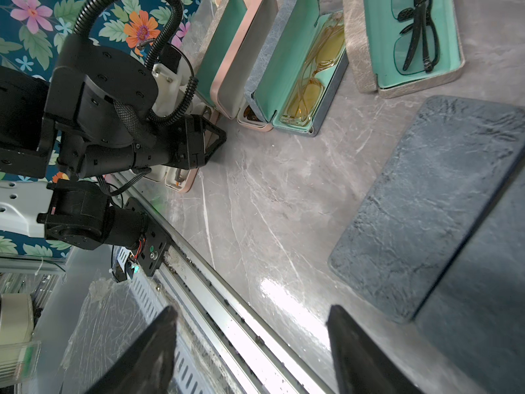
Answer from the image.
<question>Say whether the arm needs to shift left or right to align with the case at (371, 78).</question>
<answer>right</answer>
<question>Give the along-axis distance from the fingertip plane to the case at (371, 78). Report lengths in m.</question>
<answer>0.169</answer>
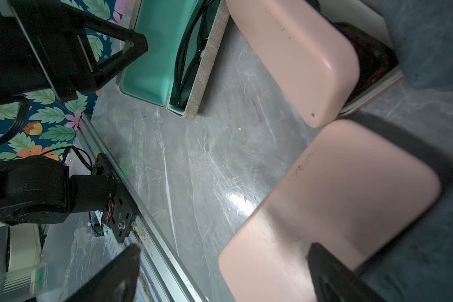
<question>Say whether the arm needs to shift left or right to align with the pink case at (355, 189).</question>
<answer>right</answer>
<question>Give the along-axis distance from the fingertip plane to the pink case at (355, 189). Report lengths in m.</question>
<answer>0.028</answer>
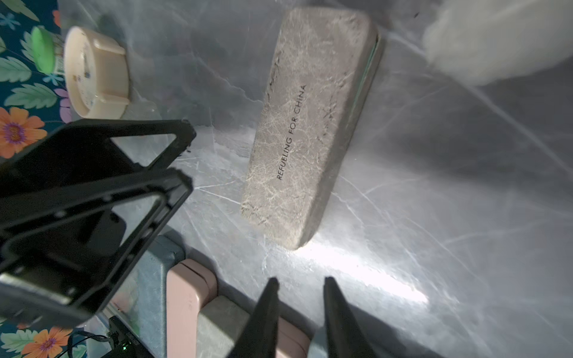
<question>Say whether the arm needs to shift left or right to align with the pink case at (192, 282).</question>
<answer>left</answer>
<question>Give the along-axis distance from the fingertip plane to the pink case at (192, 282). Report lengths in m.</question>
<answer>0.104</answer>
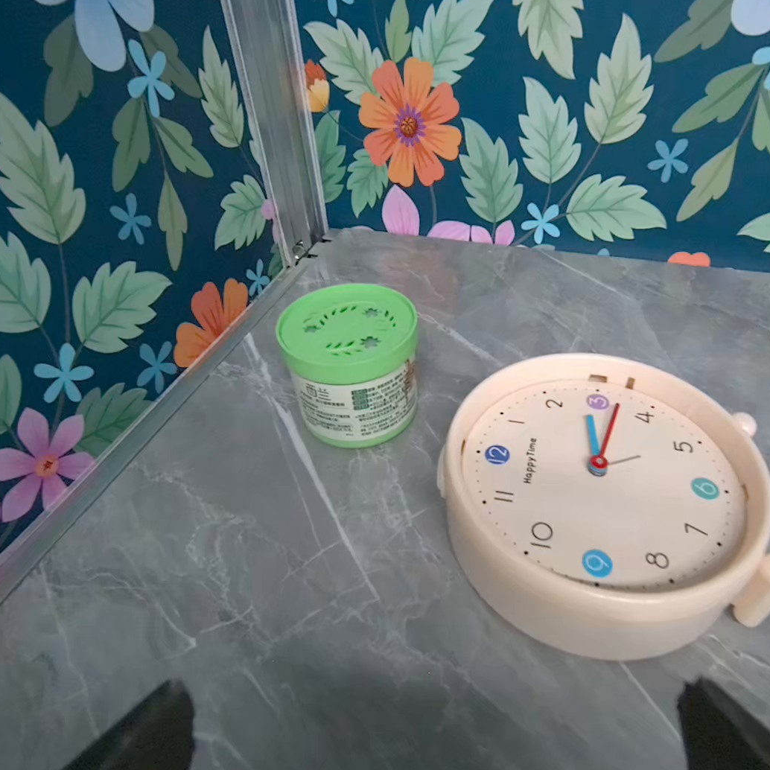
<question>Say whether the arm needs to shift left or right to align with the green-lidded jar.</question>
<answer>left</answer>
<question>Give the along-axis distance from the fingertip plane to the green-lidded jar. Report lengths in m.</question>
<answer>0.175</answer>
